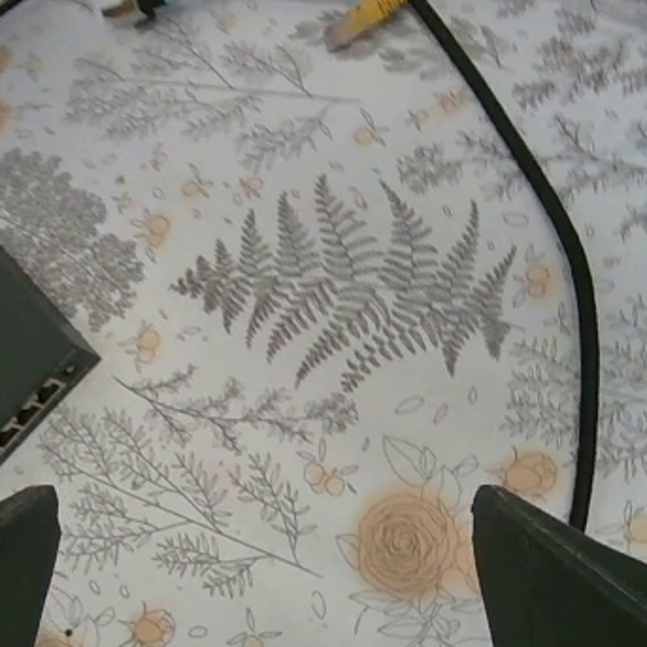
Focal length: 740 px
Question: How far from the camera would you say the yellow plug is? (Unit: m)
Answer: 0.353 m.

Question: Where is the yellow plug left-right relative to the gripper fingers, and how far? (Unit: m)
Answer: Right 0.053 m.

